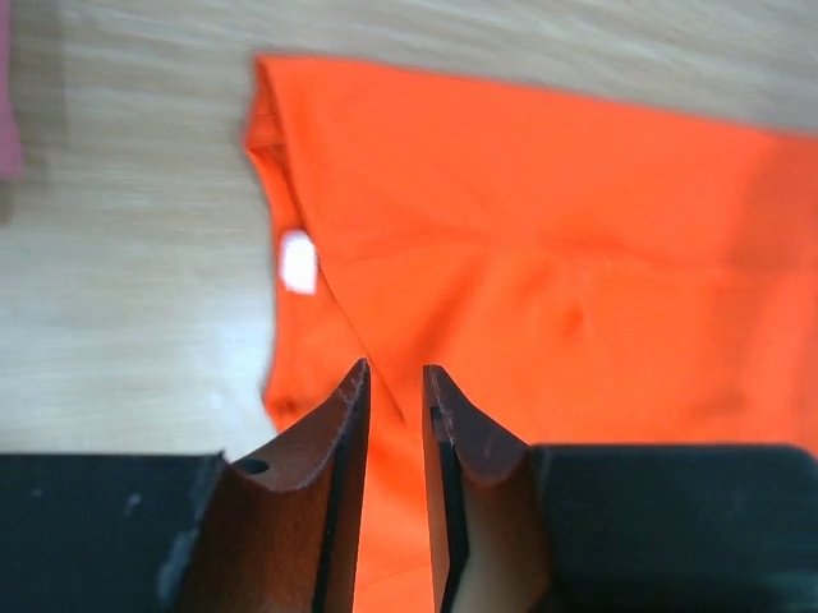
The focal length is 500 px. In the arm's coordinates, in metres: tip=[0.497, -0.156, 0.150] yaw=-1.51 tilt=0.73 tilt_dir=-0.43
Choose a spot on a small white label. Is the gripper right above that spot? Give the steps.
Small white label: pixel (297, 252)
Going straight down, the gripper lands at: (308, 290)
Gap right in the picture ≈ -0.005 m
Gap up in the picture ≈ 0.020 m
Picture right, in the arm's axes = (cos(yaw), sin(yaw)) = (cos(-1.51), sin(-1.51)) = (0.061, -0.998)
Picture up, in the arm's axes = (-sin(yaw), cos(yaw)) = (0.998, 0.061)
Move = gap right × picture right + gap up × picture up = -0.005 × (0.061, -0.998) + 0.020 × (0.998, 0.061) = (0.020, 0.006) m
Goal = tip + move = (0.497, -0.156) + (0.020, 0.006) = (0.517, -0.150) m
Length of the move = √(0.020² + 0.006²) = 0.021 m
Lined up (within 0.02 m)? 0.021 ≥ 0.02, so no
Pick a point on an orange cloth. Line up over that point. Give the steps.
Orange cloth: pixel (603, 262)
Going straight down, the gripper lands at: (308, 290)
Gap right in the picture ≈ 0.199 m
Gap up in the picture ≈ 0.003 m
Picture right, in the arm's axes = (cos(yaw), sin(yaw)) = (cos(-1.51), sin(-1.51)) = (0.061, -0.998)
Picture up, in the arm's axes = (-sin(yaw), cos(yaw)) = (0.998, 0.061)
Move = gap right × picture right + gap up × picture up = 0.199 × (0.061, -0.998) + 0.003 × (0.998, 0.061) = (0.015, -0.198) m
Goal = tip + move = (0.497, -0.156) + (0.015, -0.198) = (0.512, -0.354) m
Length of the move = √(0.015² + (-0.198)²) = 0.199 m
Already lined up (within 0.02 m)? 0.199 ≥ 0.02, so no
